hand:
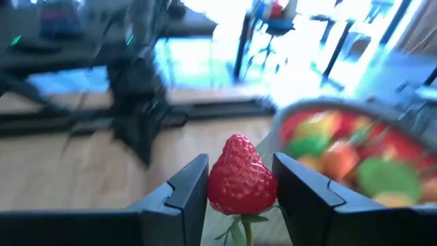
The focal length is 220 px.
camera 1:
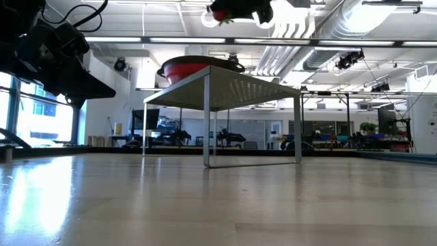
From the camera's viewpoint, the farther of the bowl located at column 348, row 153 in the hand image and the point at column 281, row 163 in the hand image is the bowl located at column 348, row 153 in the hand image.
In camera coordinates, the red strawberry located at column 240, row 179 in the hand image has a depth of 83 millimeters.
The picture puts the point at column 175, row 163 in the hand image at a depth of 484 millimeters.
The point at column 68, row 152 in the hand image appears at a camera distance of 468 millimeters.
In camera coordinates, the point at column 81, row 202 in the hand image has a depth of 386 millimeters.
